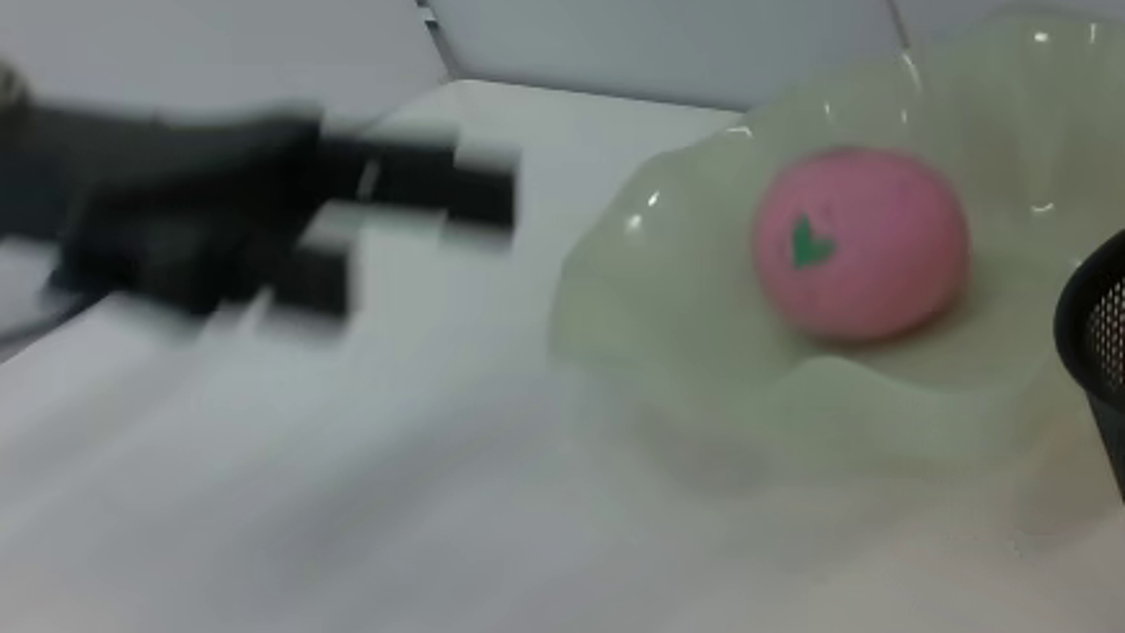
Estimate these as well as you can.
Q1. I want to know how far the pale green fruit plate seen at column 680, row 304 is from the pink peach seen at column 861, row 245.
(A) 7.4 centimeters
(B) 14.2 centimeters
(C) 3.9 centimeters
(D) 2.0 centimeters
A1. (A)

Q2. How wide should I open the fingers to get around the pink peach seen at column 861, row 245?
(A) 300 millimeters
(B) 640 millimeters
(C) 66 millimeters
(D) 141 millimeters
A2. (C)

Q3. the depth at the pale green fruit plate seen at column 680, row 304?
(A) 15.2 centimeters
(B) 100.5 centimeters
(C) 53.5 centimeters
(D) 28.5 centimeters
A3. (C)

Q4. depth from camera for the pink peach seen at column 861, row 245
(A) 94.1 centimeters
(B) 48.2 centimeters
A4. (B)

